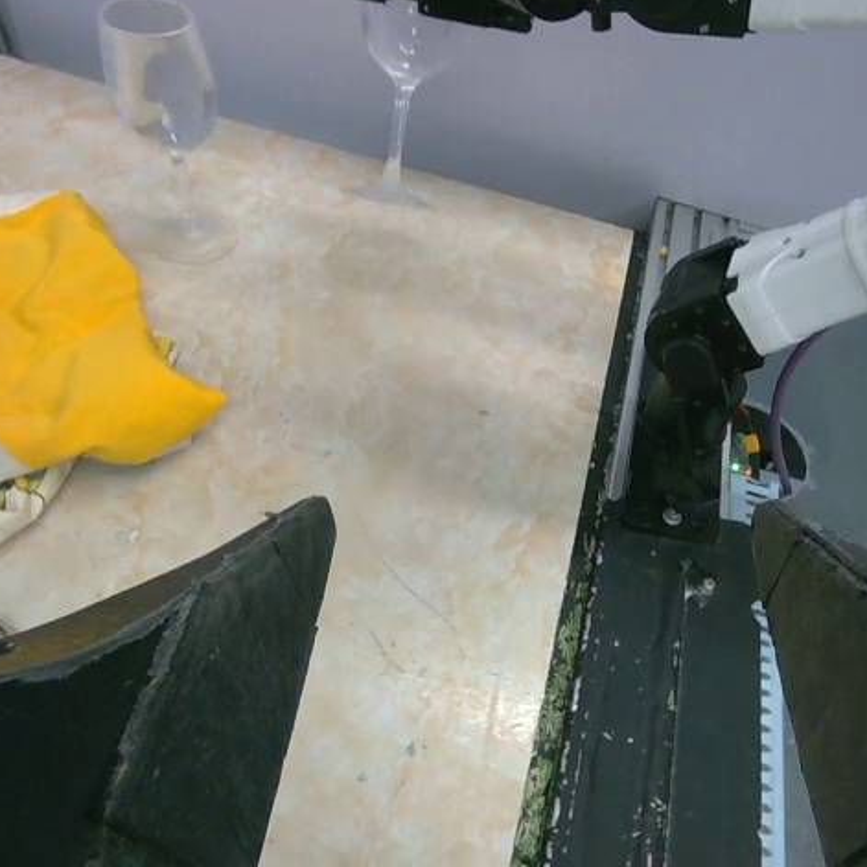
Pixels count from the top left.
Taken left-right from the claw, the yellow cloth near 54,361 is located 31 cm to the left.
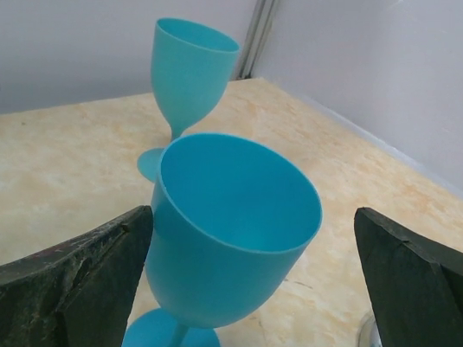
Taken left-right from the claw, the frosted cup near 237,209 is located 1 cm to the left.
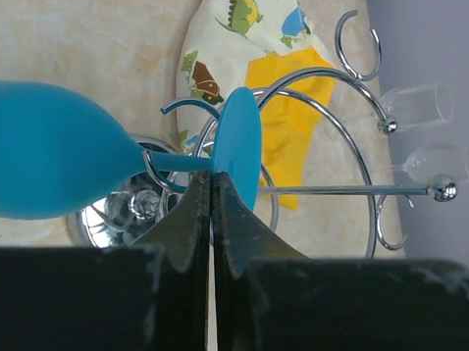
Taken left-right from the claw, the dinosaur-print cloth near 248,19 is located 4 cm to the right.
